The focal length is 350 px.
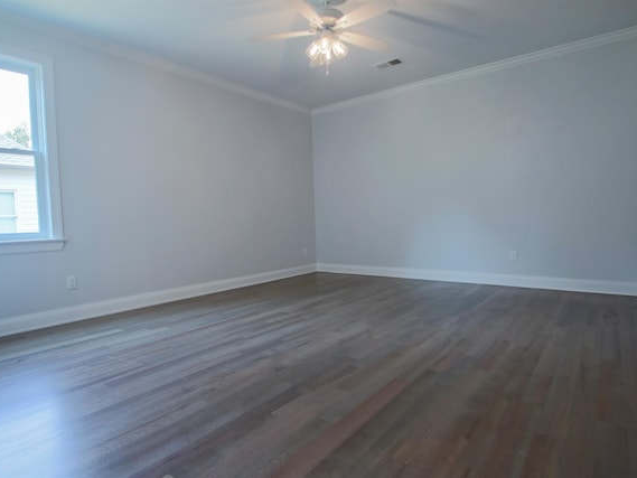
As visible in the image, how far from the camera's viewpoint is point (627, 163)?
3.73 m

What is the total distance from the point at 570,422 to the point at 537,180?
345 centimetres

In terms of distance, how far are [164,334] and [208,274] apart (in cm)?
169

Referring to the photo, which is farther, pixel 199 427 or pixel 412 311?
pixel 412 311

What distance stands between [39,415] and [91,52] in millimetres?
3366

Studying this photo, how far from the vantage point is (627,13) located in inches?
130

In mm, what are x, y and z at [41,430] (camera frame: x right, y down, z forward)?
(-1271, 881, 1653)

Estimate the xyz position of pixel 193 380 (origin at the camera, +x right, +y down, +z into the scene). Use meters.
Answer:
(-0.74, 0.84, 2.12)

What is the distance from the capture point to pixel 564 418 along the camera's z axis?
5.19 feet

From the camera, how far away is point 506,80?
4.38m

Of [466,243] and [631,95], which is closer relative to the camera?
[631,95]

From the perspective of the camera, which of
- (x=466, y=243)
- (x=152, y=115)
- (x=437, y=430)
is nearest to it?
(x=437, y=430)

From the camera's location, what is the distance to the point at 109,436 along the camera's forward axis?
1582mm

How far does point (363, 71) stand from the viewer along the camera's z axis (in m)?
4.50

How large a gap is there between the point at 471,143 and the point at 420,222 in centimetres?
126

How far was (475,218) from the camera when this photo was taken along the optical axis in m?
4.71

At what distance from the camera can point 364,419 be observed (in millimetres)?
1627

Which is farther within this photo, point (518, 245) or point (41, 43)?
point (518, 245)

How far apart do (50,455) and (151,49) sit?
381 cm

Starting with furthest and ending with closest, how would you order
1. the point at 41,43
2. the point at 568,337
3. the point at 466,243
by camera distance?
1. the point at 466,243
2. the point at 41,43
3. the point at 568,337

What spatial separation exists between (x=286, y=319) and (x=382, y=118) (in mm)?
3619

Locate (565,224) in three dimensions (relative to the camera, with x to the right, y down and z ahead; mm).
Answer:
(2896, -171, 4084)

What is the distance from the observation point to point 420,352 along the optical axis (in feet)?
7.92
